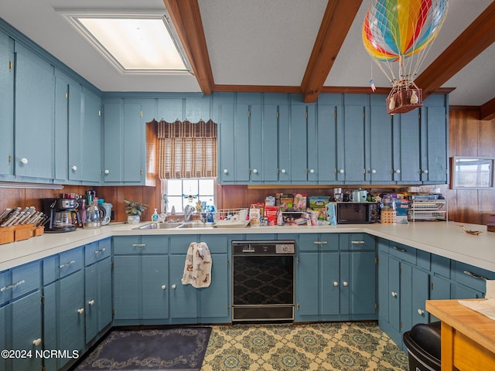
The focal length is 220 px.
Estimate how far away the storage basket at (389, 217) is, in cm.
244.0
